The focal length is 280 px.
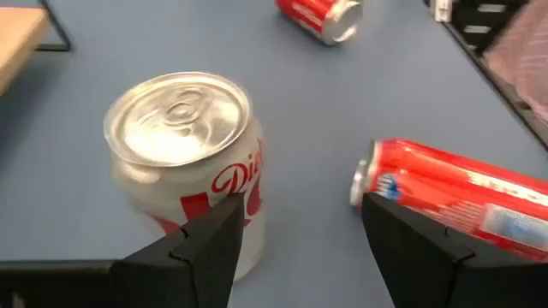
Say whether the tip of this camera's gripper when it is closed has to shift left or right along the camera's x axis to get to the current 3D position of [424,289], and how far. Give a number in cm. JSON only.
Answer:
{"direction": "right", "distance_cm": 2.7}

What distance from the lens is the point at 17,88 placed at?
10.71 inches

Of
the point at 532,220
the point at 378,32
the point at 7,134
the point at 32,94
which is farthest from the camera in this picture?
the point at 378,32

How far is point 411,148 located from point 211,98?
14.0cm

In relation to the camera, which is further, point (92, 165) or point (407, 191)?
point (92, 165)

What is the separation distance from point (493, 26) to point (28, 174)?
784 mm

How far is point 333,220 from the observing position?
21.7 cm

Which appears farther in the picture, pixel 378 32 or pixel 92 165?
pixel 378 32

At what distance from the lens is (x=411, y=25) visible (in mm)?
422

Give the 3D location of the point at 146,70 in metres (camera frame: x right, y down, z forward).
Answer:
(-0.142, -0.095, 0.303)

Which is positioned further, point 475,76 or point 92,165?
point 475,76

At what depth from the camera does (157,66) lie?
1.010 ft

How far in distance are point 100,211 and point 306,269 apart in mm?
157

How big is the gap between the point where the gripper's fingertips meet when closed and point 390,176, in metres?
0.093

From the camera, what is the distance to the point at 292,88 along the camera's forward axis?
306 millimetres

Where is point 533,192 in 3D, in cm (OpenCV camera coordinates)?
(15.6, 2.1, 16.7)

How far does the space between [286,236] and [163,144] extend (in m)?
0.139

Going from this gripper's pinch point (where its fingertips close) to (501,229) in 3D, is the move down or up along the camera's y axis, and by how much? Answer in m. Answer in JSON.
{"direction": "down", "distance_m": 0.023}

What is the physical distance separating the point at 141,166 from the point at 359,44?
1.190 ft

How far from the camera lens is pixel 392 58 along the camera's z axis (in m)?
0.362

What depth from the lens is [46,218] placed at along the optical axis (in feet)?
0.651

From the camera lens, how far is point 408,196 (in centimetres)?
17.1

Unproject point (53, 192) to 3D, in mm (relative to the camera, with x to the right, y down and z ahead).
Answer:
(-171, 28, 210)

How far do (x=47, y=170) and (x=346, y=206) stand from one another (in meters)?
0.243

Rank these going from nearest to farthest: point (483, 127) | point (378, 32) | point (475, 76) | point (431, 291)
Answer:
point (431, 291) < point (483, 127) < point (475, 76) < point (378, 32)

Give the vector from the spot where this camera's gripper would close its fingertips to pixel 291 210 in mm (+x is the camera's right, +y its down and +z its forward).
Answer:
(2, 23, 109)

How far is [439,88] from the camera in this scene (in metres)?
0.333
